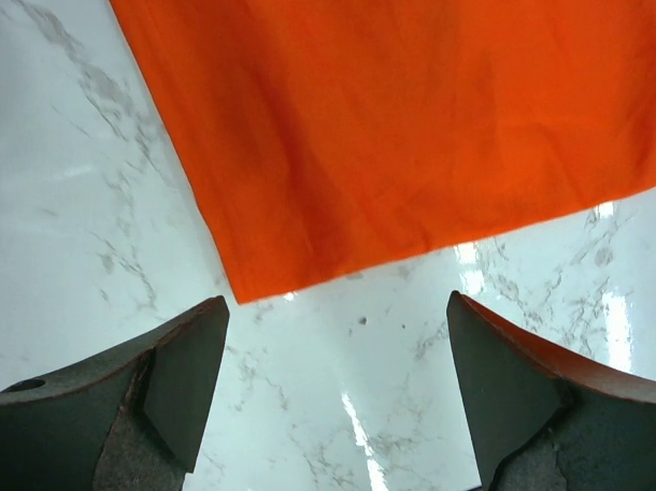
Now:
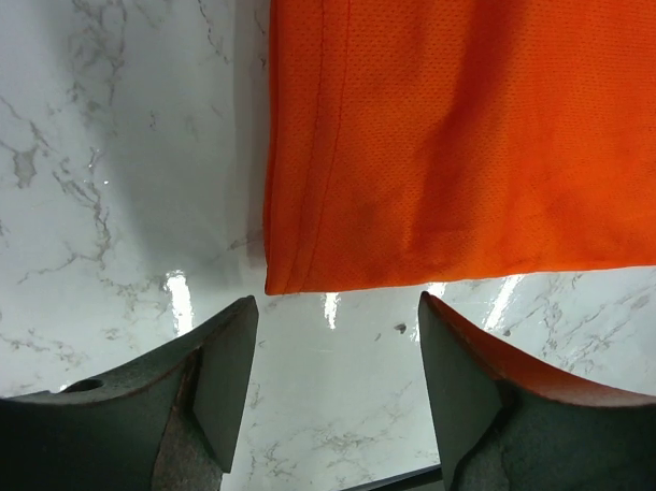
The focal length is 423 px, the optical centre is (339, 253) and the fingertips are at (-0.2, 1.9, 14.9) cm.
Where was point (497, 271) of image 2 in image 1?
[392, 254]
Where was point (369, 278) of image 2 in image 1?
[299, 280]
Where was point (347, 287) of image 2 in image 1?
[289, 289]
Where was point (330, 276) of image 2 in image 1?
[272, 283]
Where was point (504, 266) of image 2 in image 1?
[396, 251]
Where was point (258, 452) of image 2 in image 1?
[311, 456]
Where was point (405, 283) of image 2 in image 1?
[326, 278]
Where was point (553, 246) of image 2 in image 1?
[435, 226]
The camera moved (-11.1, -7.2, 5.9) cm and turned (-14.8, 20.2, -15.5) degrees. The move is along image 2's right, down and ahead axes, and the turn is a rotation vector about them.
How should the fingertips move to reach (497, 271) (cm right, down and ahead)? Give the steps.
Match in image 1: (392, 254)
Lens distortion: small
With the camera's turn undone = (392, 254) rotated by (14.8, -20.2, 15.5) degrees = (254, 136)
Disparity in x = 254 - 497 = -243 px
Pixels from centre = 254 - 339 = -85 px
Depth = (focal length * move right - pixels from centre * move ahead) / disparity = (423 * (-11.1) - (-85) * 5.9) / (-243) = (-4695.3 - (-501.5)) / (-243) = -4193.8 / (-243) = 17.3 cm
Right of the camera = (x - centre x) * depth / focal length = (497 - 339) * 17.3 / 423 = 6.5 cm
Down from the camera = (y - centre y) * depth / focal length = (271 - 253) * 17.3 / 423 = 0.7 cm
Offset = (right, down, depth) - fingertips = (6.5, 0.7, 17.3) - (-0.2, 1.9, 14.9) = (6.7, -1.2, 2.4) cm
Between the fingers? no
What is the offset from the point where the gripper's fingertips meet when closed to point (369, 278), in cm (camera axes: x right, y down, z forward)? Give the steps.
Match in image 1: (299, 280)
Lens distortion: small
With the camera's turn undone = (299, 280) rotated by (14.8, -20.2, 15.5) degrees = (144, 131)
Disparity in x = 144 - 369 = -225 px
Pixels from centre = 144 - 339 = -195 px
Depth = (focal length * move right - pixels from centre * move ahead) / disparity = (423 * (-11.1) - (-195) * 5.9) / (-225) = (-4695.3 - (-1150.5)) / (-225) = -3544.8 / (-225) = 15.8 cm
Right of the camera = (x - centre x) * depth / focal length = (369 - 339) * 15.8 / 423 = 1.1 cm
Down from the camera = (y - centre y) * depth / focal length = (278 - 253) * 15.8 / 423 = 0.9 cm
Offset = (right, down, depth) - fingertips = (1.1, 0.9, 15.8) - (-0.2, 1.9, 14.9) = (1.3, -1.0, 0.9) cm
Between the fingers? maybe
